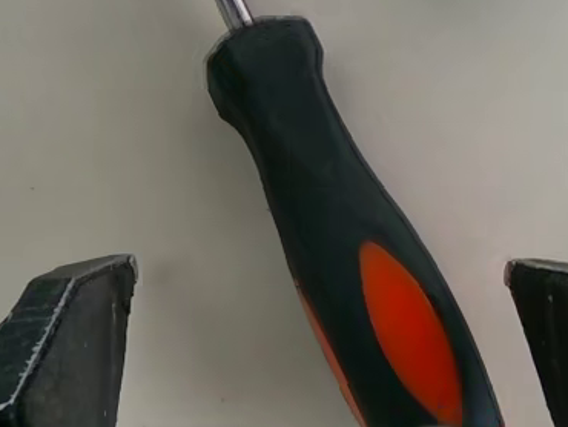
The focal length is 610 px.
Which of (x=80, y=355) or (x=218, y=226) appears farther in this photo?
(x=218, y=226)

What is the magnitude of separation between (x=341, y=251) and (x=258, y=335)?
0.023 metres

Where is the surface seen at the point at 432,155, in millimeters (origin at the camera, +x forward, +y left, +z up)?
(129, -31, 12)

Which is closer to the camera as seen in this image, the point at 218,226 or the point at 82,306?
the point at 82,306

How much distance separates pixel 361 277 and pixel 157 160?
0.046 meters

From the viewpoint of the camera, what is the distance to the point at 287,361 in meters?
0.114

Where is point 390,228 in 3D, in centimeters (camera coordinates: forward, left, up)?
(10.9, -1.9, -0.3)

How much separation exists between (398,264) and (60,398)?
0.203ft

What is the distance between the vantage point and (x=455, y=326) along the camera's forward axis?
106 mm

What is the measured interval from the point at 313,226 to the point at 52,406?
0.056m

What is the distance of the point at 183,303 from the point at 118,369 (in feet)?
0.082

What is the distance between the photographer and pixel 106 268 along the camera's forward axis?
0.089 m

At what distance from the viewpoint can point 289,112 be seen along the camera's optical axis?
113mm

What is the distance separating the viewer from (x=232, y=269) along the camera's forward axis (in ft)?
0.384

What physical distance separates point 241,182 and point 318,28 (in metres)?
0.037

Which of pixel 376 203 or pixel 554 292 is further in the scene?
pixel 376 203

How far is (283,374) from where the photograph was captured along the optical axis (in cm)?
11.3

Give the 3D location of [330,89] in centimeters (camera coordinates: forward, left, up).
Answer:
(12.8, -1.0, 2.5)

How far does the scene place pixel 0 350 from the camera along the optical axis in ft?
0.208

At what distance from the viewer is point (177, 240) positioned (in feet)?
0.384

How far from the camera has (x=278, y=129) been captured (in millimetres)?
112
